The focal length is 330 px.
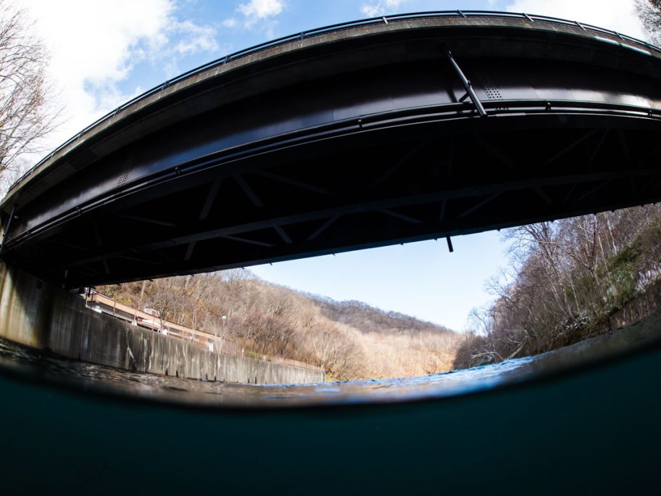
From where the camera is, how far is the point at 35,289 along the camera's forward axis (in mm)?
10999

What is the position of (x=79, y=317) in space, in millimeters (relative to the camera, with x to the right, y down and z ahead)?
(-9167, 2511, 11830)

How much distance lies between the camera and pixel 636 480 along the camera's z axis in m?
15.6

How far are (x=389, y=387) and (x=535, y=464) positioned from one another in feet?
36.4

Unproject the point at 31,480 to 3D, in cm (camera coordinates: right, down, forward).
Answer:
(-1339, 1038, 1445)

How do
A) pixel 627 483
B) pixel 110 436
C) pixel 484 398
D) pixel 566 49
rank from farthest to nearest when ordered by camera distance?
pixel 627 483
pixel 110 436
pixel 484 398
pixel 566 49

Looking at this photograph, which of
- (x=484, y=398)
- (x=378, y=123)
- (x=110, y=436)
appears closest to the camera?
(x=378, y=123)

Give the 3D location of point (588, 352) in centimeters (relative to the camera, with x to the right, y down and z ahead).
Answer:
(778, 314, 1040)

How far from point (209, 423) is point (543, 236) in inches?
890

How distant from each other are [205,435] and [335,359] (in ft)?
112

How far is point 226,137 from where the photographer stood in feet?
21.2

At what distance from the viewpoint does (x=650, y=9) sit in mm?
25232

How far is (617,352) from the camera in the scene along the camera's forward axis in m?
10.2

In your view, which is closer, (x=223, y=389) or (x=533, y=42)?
(x=533, y=42)

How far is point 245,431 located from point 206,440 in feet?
8.29

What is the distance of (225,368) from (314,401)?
963cm

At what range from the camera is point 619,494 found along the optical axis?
57.0 ft

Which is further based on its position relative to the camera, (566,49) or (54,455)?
(54,455)

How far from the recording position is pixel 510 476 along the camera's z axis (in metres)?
16.2

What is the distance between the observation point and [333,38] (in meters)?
5.74

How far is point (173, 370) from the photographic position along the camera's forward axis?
42.8 ft

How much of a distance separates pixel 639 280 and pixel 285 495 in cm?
1762

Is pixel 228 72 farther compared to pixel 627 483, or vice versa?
pixel 627 483
